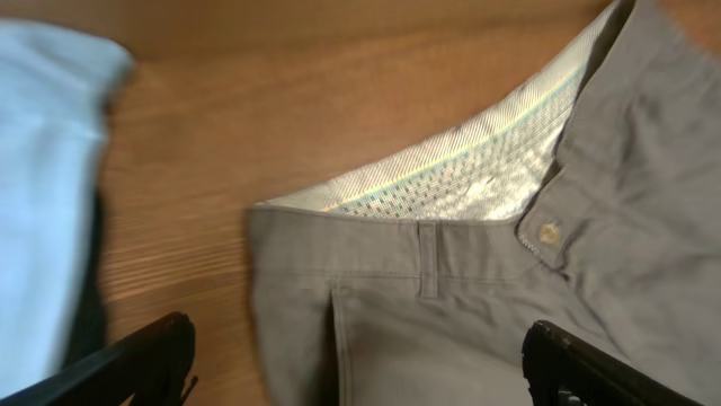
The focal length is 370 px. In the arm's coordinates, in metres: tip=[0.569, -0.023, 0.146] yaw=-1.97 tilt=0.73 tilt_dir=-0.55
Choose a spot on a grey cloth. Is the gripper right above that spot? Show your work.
Grey cloth: at (399, 302)
Where the gripper would land: (328, 316)
Offset right in the image ~ 0.049 m
Offset up in the image ~ 0.009 m
Image right, in the arm's axes = (cos(yaw), sin(yaw)) = (cos(-1.97), sin(-1.97)) = (-0.389, -0.921)
Image up, in the arm's axes = (-sin(yaw), cos(yaw)) = (0.921, -0.389)
Move = offset right * image right + offset up * image up = 0.049 * (-0.389, -0.921) + 0.009 * (0.921, -0.389) = (-0.011, -0.049) m
Target = tip + move = (0.569, -0.023) + (-0.011, -0.049) = (0.558, -0.072) m
Length of the move = sqrt((-0.011)**2 + (-0.049)**2) = 0.050 m
Lined up (within 0.02 m)? 0.050 >= 0.02, so no
